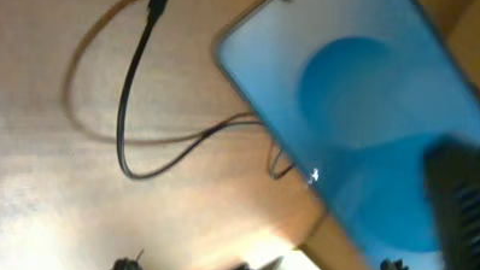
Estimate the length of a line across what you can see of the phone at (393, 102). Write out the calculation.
Real span ≈ 7.1 cm
Edges: (303, 172), (451, 59)
Span in pixels = sqrt((451 - 303)^2 + (172 - 59)^2) = 186 px
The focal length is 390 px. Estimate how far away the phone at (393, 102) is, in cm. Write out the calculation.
Depth = focal length * real span / span in pixels = 390 * 7.1 / 186 = 14.9 cm
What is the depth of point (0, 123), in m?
0.23
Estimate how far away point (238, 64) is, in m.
0.15
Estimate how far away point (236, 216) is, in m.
0.58
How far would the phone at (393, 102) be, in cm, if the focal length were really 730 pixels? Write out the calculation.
Depth = focal length * real span / span in pixels = 730 * 7.1 / 186 = 27.9 cm
